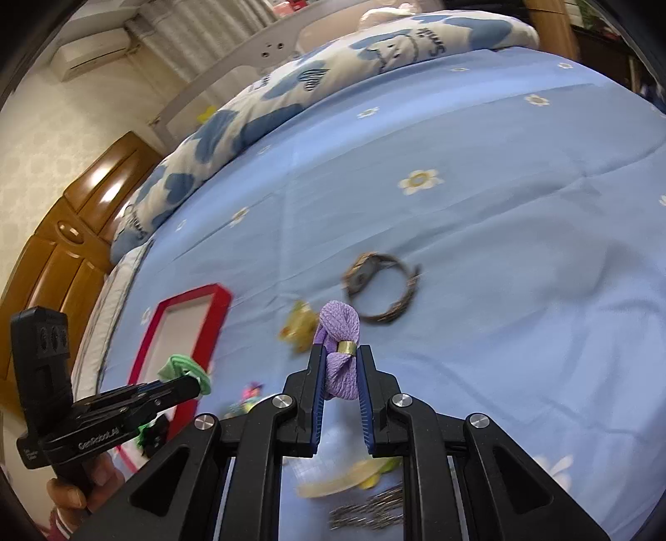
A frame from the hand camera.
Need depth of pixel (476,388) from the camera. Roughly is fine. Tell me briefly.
The camera is separated from pixel (476,388) by 13 cm.
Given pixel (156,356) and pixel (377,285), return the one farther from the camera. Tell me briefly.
Seen from the camera, of pixel (156,356) and pixel (377,285) the further one is pixel (156,356).
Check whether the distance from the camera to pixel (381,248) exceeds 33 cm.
nope
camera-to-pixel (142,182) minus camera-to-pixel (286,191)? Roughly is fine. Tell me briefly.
With pixel (286,191) set to zero depth, pixel (142,182) sits at 73 cm.
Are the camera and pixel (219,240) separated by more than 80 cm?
nope
